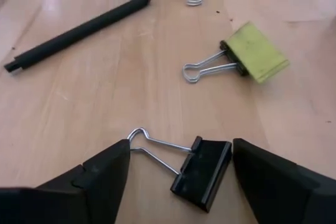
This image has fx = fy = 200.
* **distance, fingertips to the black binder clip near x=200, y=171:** 0.031 m
